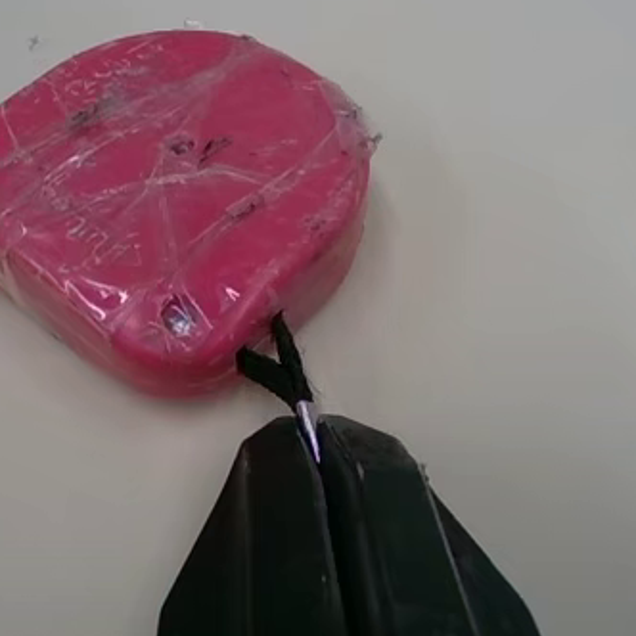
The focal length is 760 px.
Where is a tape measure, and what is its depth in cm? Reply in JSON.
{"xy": [138, 215], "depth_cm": 10.8}
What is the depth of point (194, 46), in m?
0.128
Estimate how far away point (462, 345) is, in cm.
11.8
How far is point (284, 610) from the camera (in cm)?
6.2
